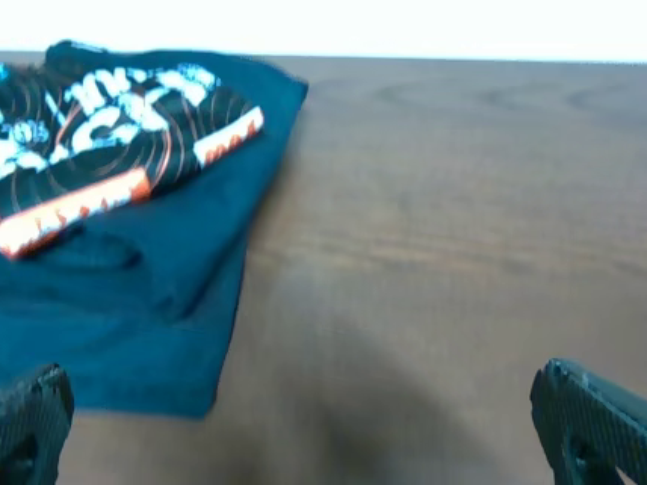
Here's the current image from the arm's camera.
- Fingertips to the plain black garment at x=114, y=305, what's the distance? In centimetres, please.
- Approx. 20.9 cm
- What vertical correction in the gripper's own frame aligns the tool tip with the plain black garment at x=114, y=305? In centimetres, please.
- 9.5 cm down
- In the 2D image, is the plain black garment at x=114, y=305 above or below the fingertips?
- Above
